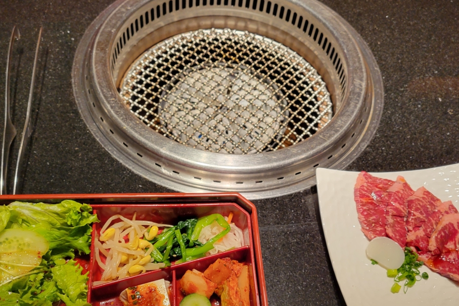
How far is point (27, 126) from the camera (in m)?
0.484
